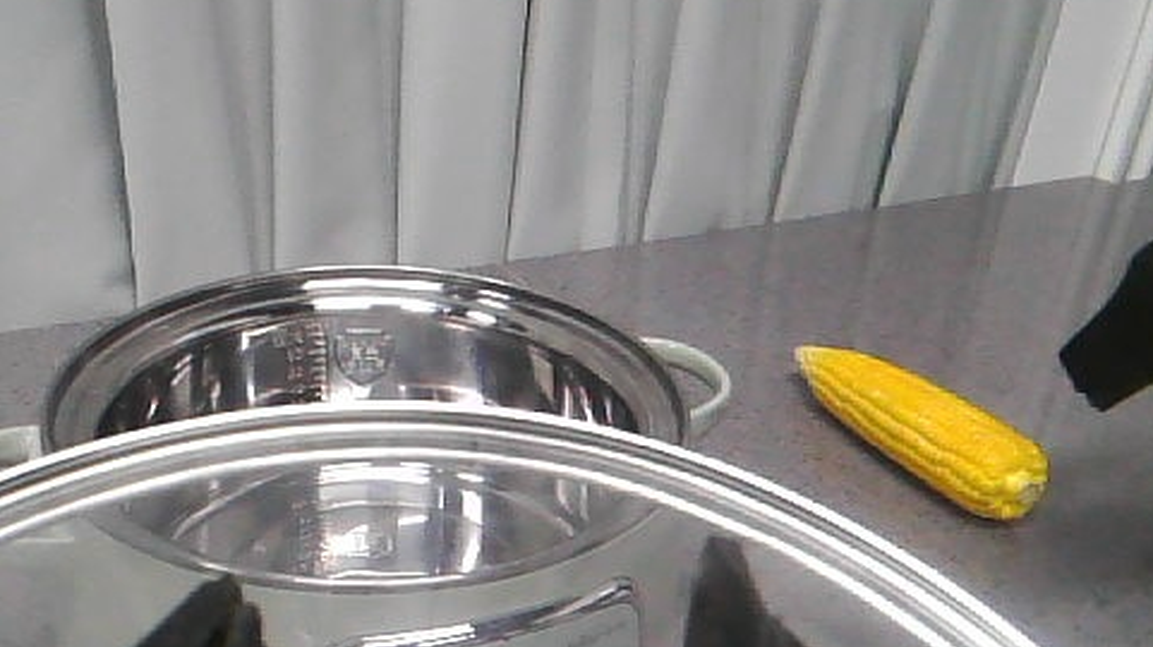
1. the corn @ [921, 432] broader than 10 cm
nope
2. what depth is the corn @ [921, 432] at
approximately 64.3 cm
